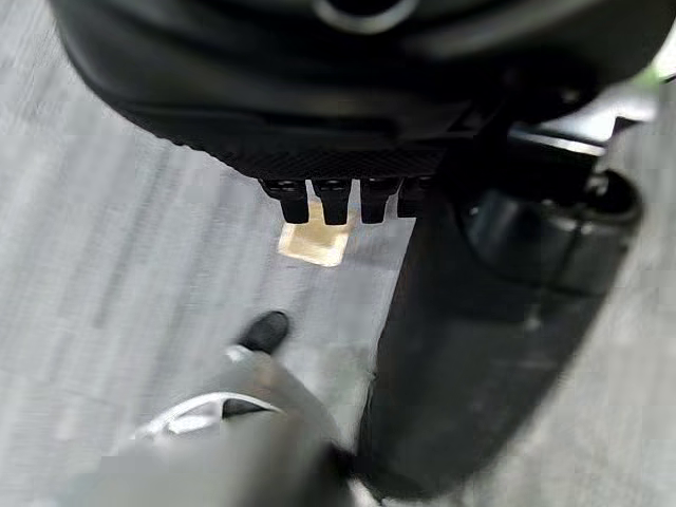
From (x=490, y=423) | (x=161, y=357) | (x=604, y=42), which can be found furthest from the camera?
(x=161, y=357)

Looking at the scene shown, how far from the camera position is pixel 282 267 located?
0.636 meters

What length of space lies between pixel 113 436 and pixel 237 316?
12.31 inches

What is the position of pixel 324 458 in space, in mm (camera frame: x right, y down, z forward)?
(-10, 66, 111)

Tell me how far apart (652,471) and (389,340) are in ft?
2.947

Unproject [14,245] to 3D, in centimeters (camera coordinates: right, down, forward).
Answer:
(-66.5, -4.1, 62.1)

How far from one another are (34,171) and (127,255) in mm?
261

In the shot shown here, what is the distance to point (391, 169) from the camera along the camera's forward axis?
0.253 feet

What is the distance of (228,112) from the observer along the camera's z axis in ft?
0.183

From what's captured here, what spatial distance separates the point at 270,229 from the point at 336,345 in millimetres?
264

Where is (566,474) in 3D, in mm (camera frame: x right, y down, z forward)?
(416, 407, 626)

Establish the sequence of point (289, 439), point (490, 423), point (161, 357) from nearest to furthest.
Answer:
1. point (490, 423)
2. point (289, 439)
3. point (161, 357)

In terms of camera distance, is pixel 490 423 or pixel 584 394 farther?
pixel 584 394

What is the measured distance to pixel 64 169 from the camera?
25.11 inches

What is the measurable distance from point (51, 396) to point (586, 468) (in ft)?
3.405

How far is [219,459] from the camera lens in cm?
10.3

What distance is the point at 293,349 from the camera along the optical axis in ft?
2.039

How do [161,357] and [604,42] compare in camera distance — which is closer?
[604,42]

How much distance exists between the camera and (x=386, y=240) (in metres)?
0.650

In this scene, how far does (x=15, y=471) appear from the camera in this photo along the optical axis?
1.920 ft

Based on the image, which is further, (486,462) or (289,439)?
(289,439)

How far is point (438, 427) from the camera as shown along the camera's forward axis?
73 millimetres

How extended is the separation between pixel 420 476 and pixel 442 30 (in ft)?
0.317
